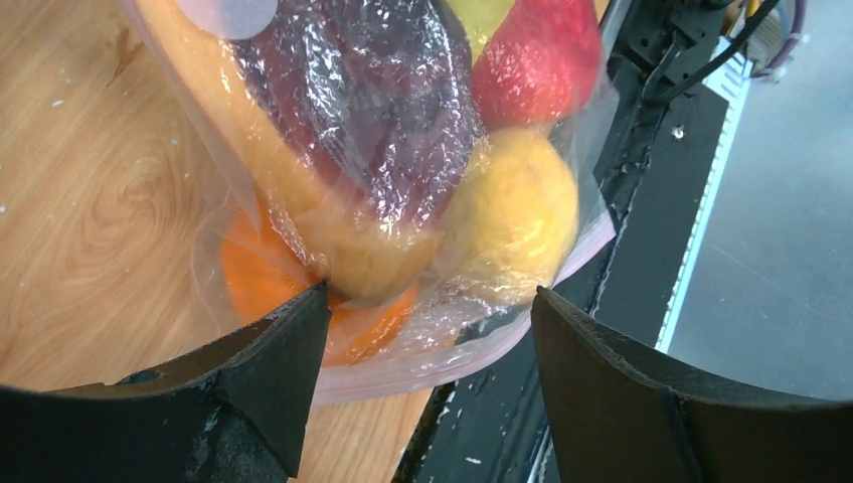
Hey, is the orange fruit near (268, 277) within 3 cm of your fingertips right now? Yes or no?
No
